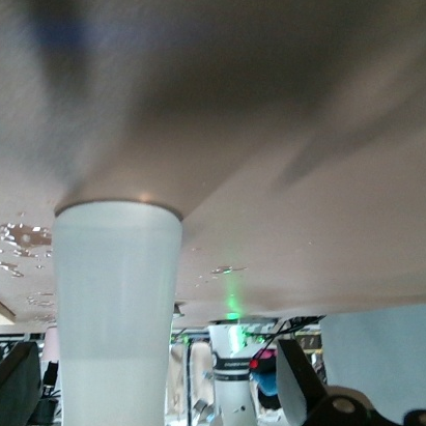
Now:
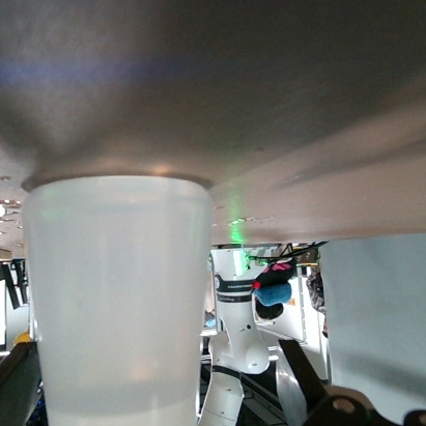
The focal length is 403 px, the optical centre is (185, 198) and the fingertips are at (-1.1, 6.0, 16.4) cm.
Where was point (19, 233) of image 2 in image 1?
[34, 278]
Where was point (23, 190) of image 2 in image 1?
[53, 214]
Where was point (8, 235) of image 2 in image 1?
[25, 281]
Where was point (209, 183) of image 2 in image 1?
[182, 215]
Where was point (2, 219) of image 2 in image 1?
[28, 253]
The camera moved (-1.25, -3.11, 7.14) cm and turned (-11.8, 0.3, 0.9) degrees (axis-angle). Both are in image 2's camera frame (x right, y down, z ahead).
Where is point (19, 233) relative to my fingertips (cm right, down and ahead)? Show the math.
Match in image 1: (34, 278)
Lens distortion: small
Without the rotation = (34, 278) rotated by (11.8, -0.3, -0.9) degrees = (35, 196)
Disparity in y = 196 - 233 = -37 px
Pixels from centre = 196 - 198 = -2 px
Depth = (focal length * move down - pixels from centre * move ahead) / disparity = (403 * (-3.11) - (-2) * 7.14) / (-37) = (-1253.33 - (-14.28)) / (-37) = -1239.05 / (-37) = 33.5 cm
Right of the camera ~ -14.0 cm
Down from the camera ~ 2.9 cm
Offset = (right, down, depth) - fingertips = (-14.0, 2.9, 33.5) - (-1.1, 6.0, 16.4) = (-12.9, -3.1, 17.1) cm
Between the fingers? no
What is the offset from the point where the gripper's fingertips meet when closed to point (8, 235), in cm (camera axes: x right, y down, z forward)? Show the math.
Match in image 1: (25, 281)
Lens distortion: small
Without the rotation = (25, 281) rotated by (11.8, -0.3, -0.9) degrees = (27, 199)
Disparity in y = 199 - 235 = -36 px
Pixels from centre = 199 - 198 = 1 px
Depth = (focal length * move down - pixels from centre * move ahead) / disparity = (403 * (-3.11) - 1 * 7.14) / (-36) = (-1253.33 - 7.14) / (-36) = -1260.47 / (-36) = 35.0 cm
Right of the camera ~ -15.5 cm
Down from the camera ~ 3.3 cm
Offset = (right, down, depth) - fingertips = (-15.5, 3.3, 35.0) - (-1.1, 6.0, 16.4) = (-14.4, -2.7, 18.6) cm
Between the fingers? no
